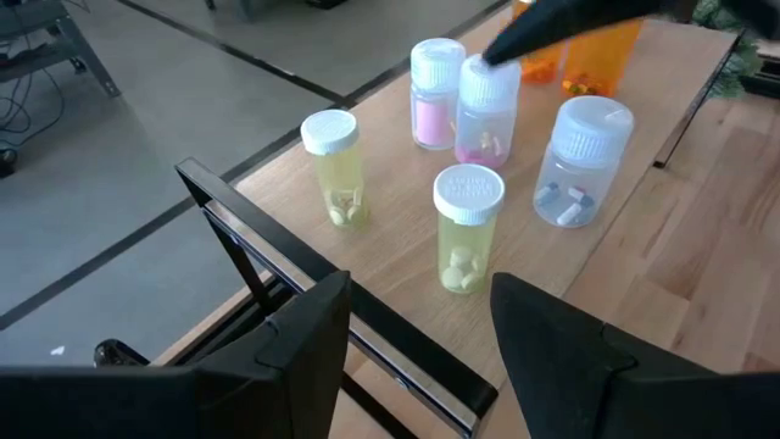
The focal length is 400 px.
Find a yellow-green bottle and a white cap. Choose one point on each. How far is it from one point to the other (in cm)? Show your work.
Yellow-green bottle: at (329, 128), depth ~ 18.5 cm
White cap: at (469, 188), depth ~ 15.0 cm
Difference in the image plane ~ 6.6 cm
Depth difference = 18.5 - 15.0 = 3.5 cm
Straight-line distance = sqrt(difference in the image plane**2 + depth difference**2) = sqrt(6.6**2 + 3.5**2) = 7.5 cm
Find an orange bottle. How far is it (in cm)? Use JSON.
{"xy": [600, 49], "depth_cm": 26.4}
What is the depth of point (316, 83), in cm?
235.8
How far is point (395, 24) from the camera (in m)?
2.853
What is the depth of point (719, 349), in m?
0.302
